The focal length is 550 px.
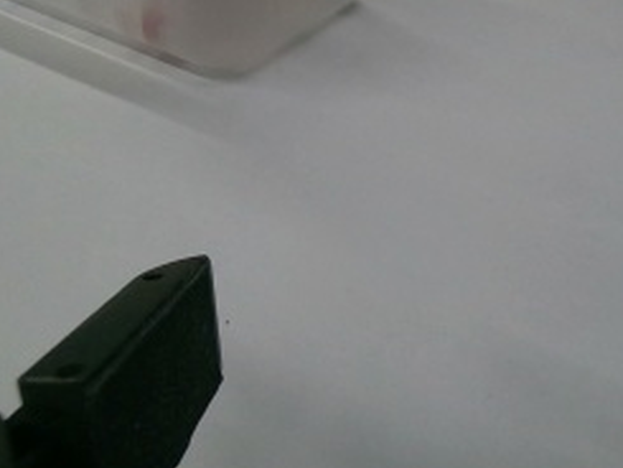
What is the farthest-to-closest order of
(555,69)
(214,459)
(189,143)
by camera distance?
(555,69) > (189,143) > (214,459)

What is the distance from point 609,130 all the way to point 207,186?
0.587 feet

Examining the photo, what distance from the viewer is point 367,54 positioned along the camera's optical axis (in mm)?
280

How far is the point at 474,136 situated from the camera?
9.12 inches

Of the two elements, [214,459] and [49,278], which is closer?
[214,459]

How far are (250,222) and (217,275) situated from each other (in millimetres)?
25

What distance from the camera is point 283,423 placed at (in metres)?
0.141

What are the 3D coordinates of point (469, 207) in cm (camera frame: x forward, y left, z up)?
(19.9, -5.8, 1.0)

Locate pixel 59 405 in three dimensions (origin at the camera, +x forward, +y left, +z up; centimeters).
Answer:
(6.5, 2.7, -1.9)

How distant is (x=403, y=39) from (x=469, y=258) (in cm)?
16.0

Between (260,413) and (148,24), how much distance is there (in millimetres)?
184

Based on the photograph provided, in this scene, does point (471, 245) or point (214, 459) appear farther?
point (471, 245)

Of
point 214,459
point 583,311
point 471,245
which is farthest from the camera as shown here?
point 471,245

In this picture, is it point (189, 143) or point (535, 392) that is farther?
point (189, 143)

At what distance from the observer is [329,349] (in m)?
0.156

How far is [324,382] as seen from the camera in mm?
148

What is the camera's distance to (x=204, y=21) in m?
0.235

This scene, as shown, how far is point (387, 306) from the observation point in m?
0.167

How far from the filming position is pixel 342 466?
132 mm

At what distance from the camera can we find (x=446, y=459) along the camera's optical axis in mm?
133

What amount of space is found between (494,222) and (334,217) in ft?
0.189

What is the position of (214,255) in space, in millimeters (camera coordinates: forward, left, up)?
(182, 30, -7)

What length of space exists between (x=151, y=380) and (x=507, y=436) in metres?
0.098
